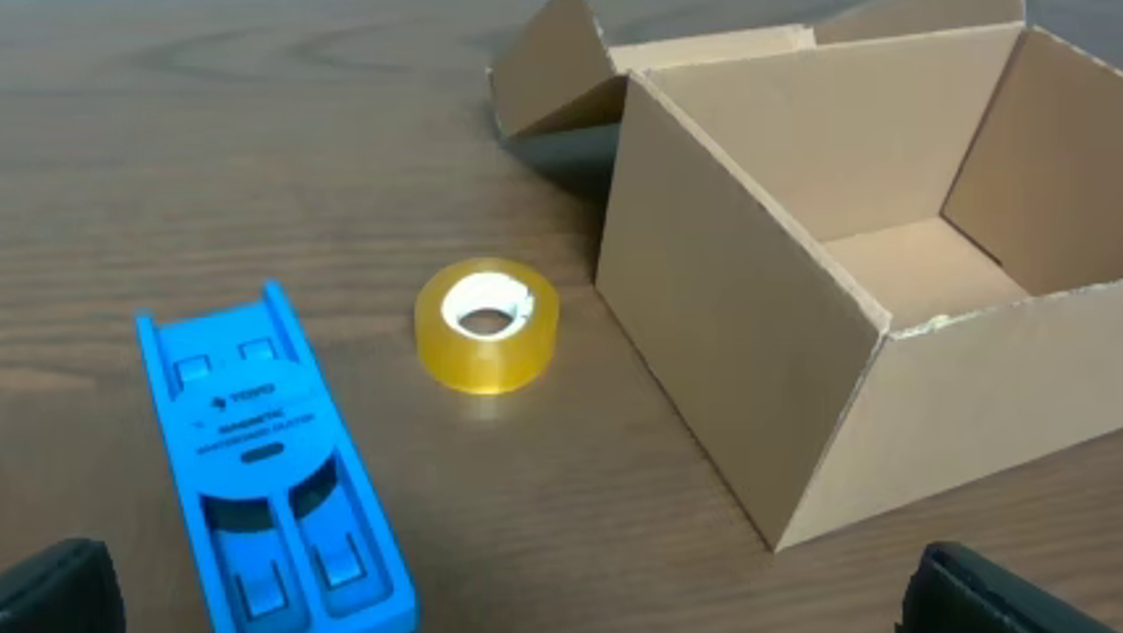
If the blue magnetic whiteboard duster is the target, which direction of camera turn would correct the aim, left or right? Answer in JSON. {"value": "left"}
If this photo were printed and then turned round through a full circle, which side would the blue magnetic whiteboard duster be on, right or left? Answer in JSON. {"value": "left"}
